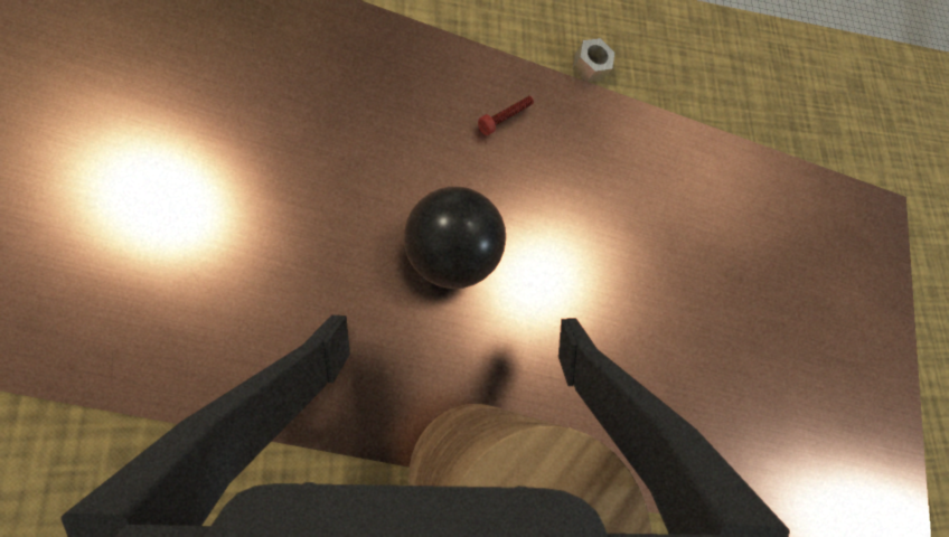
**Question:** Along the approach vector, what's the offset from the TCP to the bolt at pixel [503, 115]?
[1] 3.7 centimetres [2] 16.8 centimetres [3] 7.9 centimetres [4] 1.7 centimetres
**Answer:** 3

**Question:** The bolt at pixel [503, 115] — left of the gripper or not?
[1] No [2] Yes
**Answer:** 1

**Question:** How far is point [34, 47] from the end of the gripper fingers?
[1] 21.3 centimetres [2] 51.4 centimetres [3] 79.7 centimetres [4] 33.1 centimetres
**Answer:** 1

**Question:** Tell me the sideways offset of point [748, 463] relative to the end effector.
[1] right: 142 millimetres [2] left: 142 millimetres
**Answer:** 1

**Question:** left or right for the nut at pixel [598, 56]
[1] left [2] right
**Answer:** 2

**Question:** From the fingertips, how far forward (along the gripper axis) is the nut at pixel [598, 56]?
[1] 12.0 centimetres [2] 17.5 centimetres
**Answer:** 1

